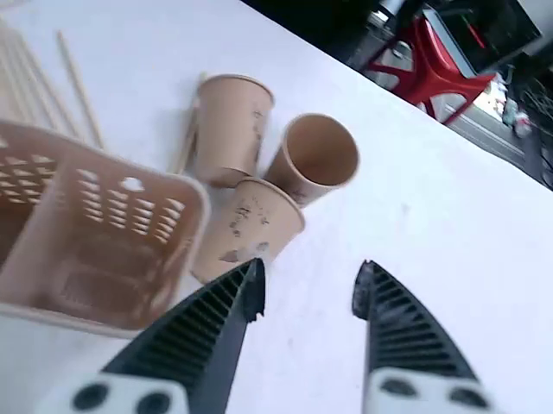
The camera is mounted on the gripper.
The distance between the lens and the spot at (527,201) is 0.54 metres.
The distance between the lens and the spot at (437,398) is 0.07 metres.
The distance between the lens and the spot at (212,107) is 0.34 metres.
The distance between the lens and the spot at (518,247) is 0.50 metres.
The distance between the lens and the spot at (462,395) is 0.07 metres.
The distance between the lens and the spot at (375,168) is 0.46 metres.
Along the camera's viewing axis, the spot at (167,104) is 0.39 metres out.
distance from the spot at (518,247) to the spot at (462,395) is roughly 0.51 metres
